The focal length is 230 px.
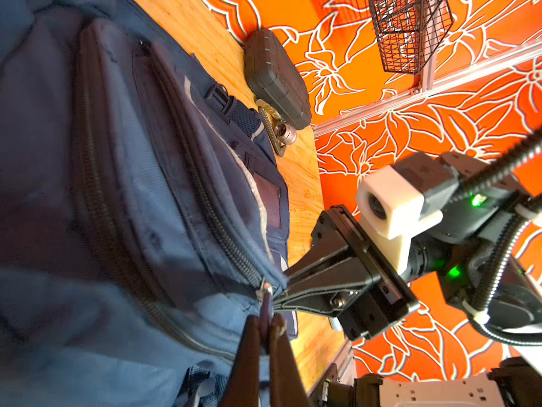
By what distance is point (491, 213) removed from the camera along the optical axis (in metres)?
0.195

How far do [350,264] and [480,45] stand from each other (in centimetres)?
83.1

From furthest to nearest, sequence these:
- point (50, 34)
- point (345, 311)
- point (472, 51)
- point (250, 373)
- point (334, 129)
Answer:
point (334, 129)
point (472, 51)
point (345, 311)
point (50, 34)
point (250, 373)

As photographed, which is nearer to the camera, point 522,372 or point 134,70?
point 134,70

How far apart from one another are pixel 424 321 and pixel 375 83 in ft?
2.354

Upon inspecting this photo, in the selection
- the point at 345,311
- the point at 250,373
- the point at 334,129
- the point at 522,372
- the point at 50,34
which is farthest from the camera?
the point at 334,129

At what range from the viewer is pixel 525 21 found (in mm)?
586

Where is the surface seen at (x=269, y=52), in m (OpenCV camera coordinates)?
(-0.003, -0.305, 0.483)

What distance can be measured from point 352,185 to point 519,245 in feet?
1.524

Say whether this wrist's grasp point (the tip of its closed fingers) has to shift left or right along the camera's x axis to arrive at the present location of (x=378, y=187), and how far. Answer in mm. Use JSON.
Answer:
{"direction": "right", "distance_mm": 70}

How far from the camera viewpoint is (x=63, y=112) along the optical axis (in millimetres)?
113

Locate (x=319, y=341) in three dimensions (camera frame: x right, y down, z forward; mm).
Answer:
(121, 324, 592)

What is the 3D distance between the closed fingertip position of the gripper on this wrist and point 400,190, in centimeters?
10.5

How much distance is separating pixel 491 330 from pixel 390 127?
75.0cm

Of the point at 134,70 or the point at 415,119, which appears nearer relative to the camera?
the point at 134,70

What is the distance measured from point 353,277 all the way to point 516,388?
0.379m

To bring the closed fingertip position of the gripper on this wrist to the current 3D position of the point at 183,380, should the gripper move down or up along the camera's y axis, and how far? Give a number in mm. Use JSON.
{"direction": "down", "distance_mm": 70}

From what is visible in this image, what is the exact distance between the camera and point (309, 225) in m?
0.677

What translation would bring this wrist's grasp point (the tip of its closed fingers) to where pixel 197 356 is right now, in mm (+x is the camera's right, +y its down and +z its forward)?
(-41, 40, 46)

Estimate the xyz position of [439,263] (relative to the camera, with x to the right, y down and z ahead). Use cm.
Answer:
(17.2, 5.7, 24.2)

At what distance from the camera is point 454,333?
0.690 m

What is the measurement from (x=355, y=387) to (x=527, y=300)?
0.419m

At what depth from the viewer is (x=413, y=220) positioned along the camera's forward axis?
0.143 meters

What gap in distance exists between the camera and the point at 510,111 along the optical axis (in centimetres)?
68.1

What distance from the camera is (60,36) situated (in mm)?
128

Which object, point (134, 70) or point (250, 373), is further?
point (134, 70)

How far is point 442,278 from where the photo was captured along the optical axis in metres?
0.245
